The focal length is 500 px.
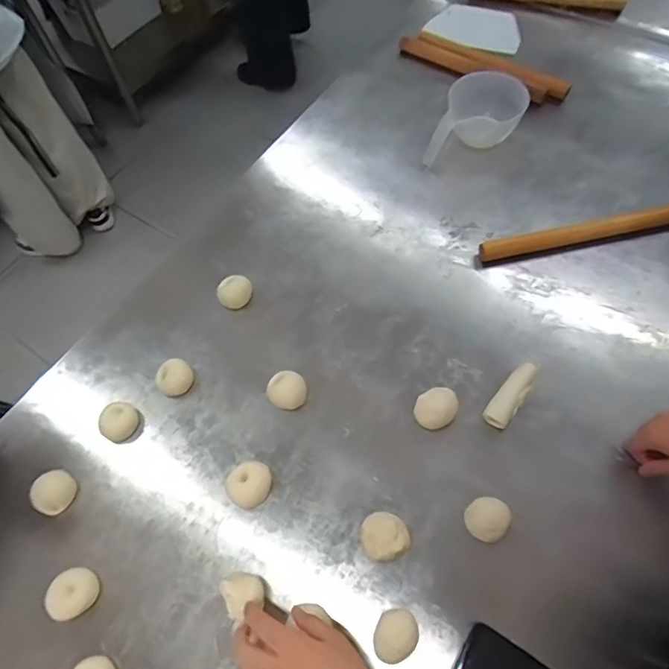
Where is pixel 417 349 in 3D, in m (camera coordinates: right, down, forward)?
(0.110, 0.020, 0.660)

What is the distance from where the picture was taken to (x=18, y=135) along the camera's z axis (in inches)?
53.91

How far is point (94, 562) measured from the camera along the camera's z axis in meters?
0.578

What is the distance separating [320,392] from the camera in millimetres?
642

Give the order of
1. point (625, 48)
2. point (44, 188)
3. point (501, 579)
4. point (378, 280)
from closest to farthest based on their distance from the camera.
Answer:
1. point (501, 579)
2. point (378, 280)
3. point (625, 48)
4. point (44, 188)

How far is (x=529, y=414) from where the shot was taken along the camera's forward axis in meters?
0.609

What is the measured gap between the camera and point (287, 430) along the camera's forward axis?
62.9cm

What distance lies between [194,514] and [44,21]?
235.2cm

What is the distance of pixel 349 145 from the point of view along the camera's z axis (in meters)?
0.867

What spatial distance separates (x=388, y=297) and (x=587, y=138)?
0.428 meters

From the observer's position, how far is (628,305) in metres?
0.676

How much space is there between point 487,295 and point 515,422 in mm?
192

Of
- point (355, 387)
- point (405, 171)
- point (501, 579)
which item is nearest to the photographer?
point (501, 579)

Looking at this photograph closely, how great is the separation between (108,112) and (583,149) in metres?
1.856

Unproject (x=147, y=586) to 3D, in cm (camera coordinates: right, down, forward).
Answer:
(-21.0, 28.3, 56.0)

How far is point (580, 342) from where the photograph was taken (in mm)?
675

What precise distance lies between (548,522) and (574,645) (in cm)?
12.6

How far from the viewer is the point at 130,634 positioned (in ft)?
1.771

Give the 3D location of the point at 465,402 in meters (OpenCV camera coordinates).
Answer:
(0.164, 0.085, 0.626)

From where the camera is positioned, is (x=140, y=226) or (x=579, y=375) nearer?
(x=579, y=375)

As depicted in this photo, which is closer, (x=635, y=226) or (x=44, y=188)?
(x=635, y=226)

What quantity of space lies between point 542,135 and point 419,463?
22.22 inches

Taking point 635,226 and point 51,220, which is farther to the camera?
point 51,220
